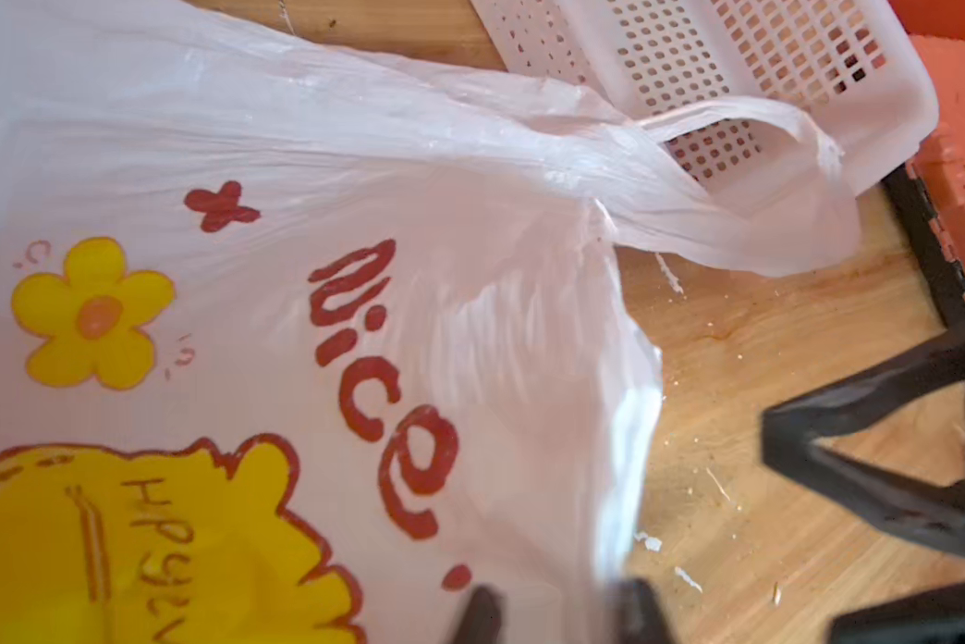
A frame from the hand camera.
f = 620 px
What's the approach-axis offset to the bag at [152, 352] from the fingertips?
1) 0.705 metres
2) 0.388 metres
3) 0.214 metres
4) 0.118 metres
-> 4)
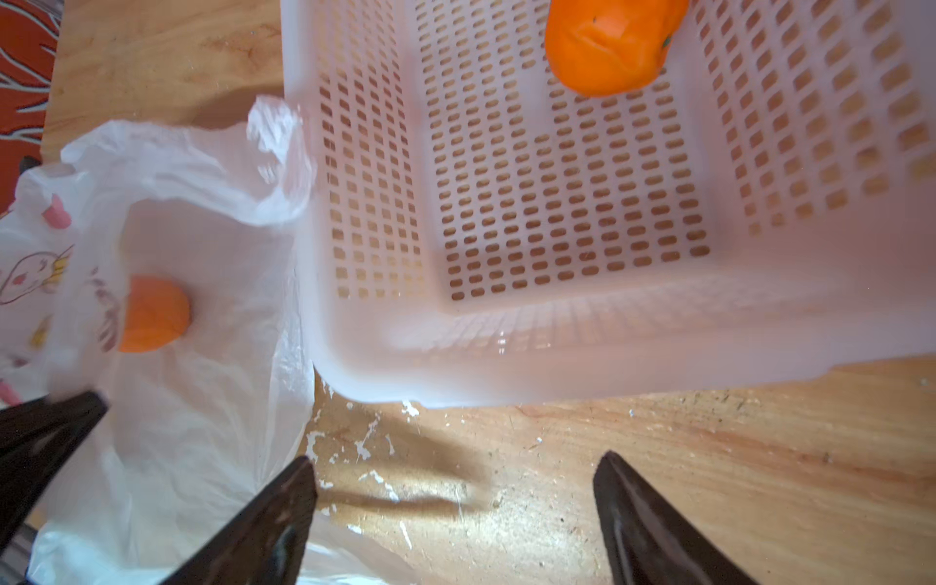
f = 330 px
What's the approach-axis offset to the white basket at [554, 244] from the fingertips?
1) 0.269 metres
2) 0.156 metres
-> 2)
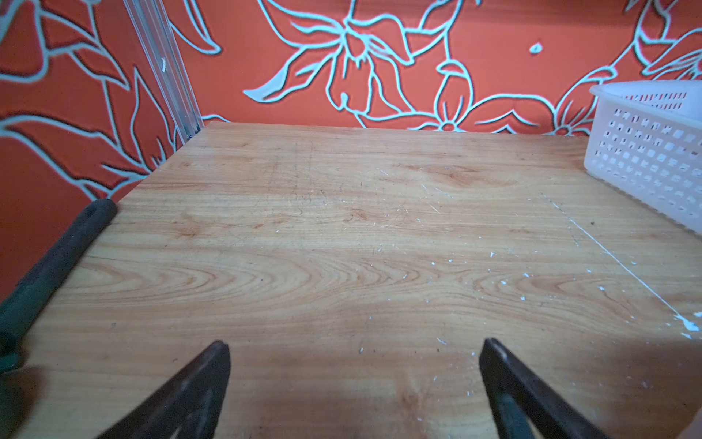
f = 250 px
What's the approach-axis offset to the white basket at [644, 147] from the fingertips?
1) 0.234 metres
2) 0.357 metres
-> 1)
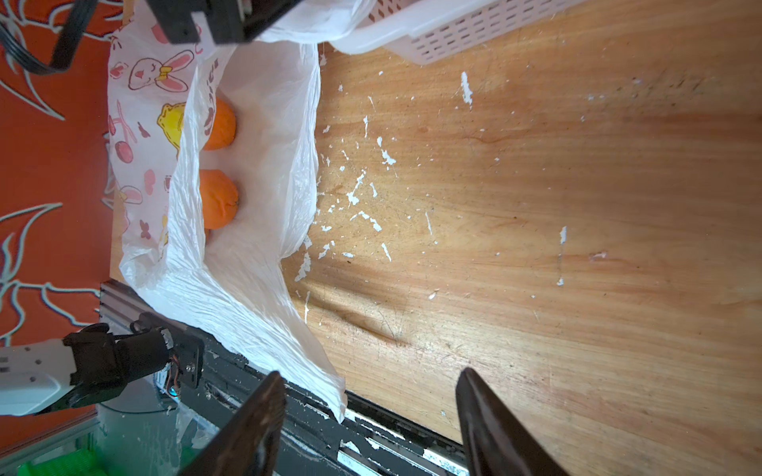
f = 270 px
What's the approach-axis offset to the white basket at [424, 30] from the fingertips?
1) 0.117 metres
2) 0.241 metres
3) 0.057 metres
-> 1)
